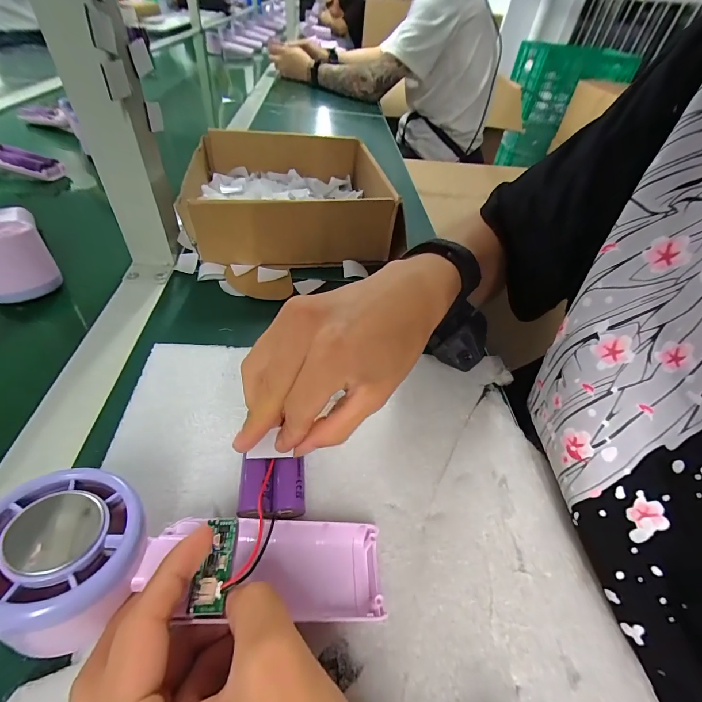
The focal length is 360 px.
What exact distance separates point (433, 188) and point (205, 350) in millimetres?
846

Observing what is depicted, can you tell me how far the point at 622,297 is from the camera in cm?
19.2

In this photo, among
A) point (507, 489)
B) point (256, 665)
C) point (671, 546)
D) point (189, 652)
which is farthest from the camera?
point (507, 489)

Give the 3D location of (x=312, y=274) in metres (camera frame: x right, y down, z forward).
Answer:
(-0.041, -0.082, 0.381)

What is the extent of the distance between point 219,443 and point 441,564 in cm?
14.8

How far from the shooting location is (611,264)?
192mm

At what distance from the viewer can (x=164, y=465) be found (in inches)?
8.46

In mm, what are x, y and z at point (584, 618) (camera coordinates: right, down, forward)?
(117, 134, 178)

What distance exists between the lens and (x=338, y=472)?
8.75 inches

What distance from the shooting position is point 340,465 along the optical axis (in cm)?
22.5

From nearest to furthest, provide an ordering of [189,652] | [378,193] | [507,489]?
[189,652] → [507,489] → [378,193]

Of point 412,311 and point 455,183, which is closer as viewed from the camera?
point 412,311

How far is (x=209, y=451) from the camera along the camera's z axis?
0.733ft

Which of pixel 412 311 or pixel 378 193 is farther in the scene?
pixel 378 193

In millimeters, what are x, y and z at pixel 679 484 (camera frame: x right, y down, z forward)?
(159, 64, 172)

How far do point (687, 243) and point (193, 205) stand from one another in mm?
345

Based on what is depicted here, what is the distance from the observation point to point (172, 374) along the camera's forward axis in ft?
0.85

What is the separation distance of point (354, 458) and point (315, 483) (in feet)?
0.09

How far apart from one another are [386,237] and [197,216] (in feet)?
0.61

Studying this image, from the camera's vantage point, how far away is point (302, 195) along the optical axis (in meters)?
0.46

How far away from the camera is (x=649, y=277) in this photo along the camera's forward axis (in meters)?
0.19

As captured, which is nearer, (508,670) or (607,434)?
(508,670)

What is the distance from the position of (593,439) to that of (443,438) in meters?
0.09
